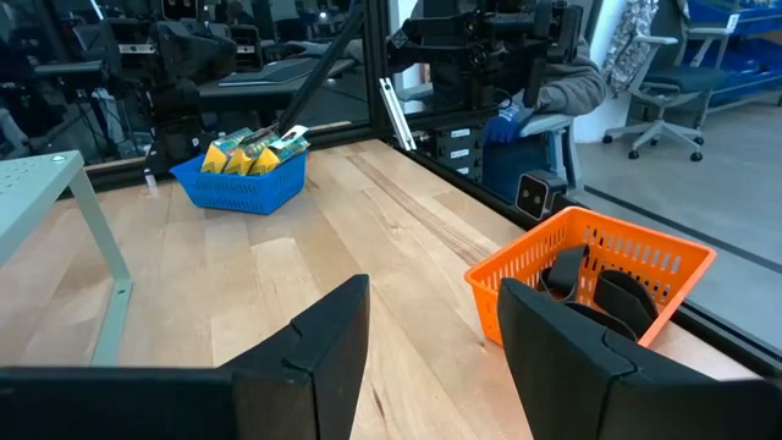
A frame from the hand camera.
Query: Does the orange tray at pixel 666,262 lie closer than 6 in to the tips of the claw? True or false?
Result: false
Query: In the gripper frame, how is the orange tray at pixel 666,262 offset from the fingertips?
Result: 8.4 in to the right / 3.3 in down / 7.8 in forward
